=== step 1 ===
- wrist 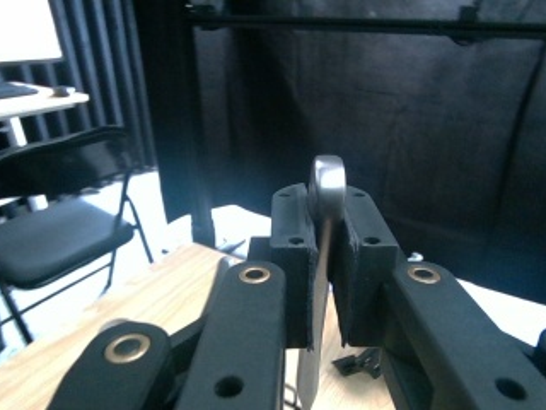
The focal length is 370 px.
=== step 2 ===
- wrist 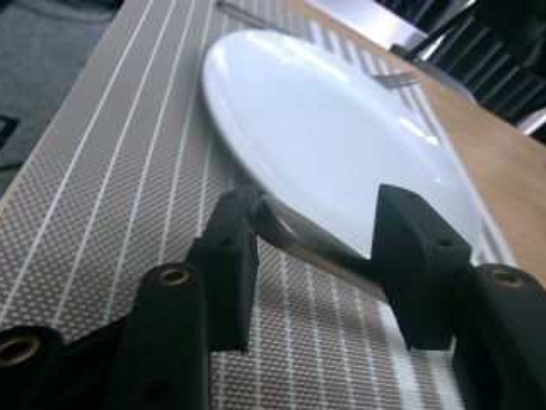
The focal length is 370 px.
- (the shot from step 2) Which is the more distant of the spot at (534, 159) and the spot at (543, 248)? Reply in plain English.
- Ranking the spot at (534, 159) and the spot at (543, 248) by depth, the farther comes out as the spot at (534, 159).
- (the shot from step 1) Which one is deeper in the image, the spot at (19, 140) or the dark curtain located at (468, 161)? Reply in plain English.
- Depth comparison of the dark curtain located at (468, 161) and the spot at (19, 140): the farther is the spot at (19, 140).
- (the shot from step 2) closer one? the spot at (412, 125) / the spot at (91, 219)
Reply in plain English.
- Between the spot at (412, 125) and the spot at (91, 219), the lens is nearest to the spot at (91, 219).
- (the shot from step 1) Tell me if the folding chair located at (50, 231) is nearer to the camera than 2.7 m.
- Yes.
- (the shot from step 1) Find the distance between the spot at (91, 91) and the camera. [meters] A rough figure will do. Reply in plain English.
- The depth of the spot at (91, 91) is 2.29 m.
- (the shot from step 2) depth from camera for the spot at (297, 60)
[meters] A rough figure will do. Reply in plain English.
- The spot at (297, 60) sits 0.28 m from the camera.
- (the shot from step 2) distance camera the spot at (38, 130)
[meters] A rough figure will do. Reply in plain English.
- In camera coordinates, the spot at (38, 130) has a depth of 0.88 m.
